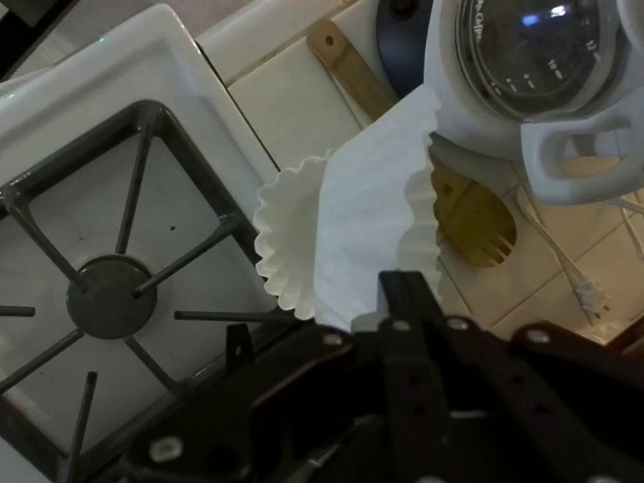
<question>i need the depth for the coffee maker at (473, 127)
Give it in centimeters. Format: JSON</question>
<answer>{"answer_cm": 41.2}</answer>
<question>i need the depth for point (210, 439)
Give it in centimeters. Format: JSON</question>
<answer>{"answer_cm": 8.8}</answer>
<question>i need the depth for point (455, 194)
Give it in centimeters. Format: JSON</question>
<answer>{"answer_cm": 46.4}</answer>
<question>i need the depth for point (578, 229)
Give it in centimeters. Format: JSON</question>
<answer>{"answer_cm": 52.0}</answer>
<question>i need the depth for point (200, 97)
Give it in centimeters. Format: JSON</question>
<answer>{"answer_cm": 39.2}</answer>
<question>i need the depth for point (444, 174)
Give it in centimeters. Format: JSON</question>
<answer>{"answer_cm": 45.7}</answer>
